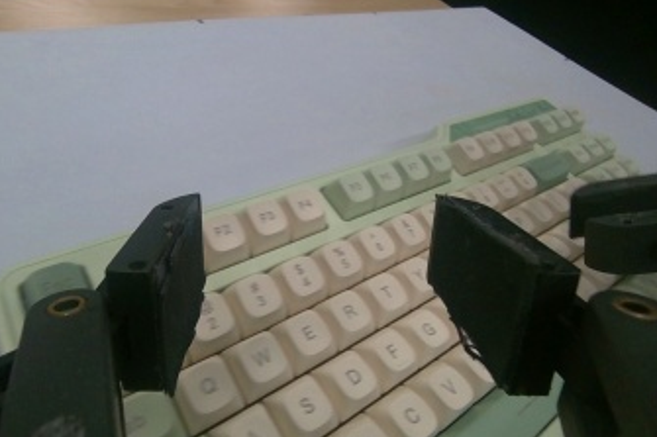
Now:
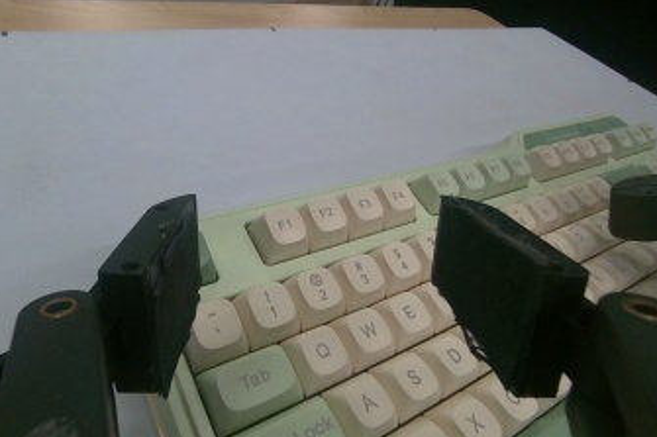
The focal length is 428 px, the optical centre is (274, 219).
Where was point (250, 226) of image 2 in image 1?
hidden
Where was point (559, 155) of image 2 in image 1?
[482, 147]
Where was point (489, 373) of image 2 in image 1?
[392, 388]
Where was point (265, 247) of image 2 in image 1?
hidden
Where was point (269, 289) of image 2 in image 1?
hidden
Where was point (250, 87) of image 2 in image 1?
[171, 86]
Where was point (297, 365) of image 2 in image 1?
[180, 402]
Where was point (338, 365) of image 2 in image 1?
[225, 399]
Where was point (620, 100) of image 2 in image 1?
[557, 80]
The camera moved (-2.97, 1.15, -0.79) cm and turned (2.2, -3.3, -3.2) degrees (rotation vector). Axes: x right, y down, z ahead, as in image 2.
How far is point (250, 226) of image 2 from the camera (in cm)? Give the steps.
Match in image 1: hidden, so can't triangulate
Depth by eye ≈ 16.1 cm
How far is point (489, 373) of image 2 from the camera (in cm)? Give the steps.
Match in image 1: (392, 388)
Lens distortion: small
With the camera's turn undone = (392, 388) rotated by (-2.2, 3.3, 3.2) degrees = (411, 418)
Disparity in x = 411 - 489 = -78 px
Pixels from centre = 411 - 274 = 137 px
Depth = (focal length * move right - pixels from centre * move ahead) / disparity = (428 * (-2.97) - 137 * (-0.79)) / (-78) = (-1271.16 - (-108.23)) / (-78) = -1162.93 / (-78) = 14.9 cm
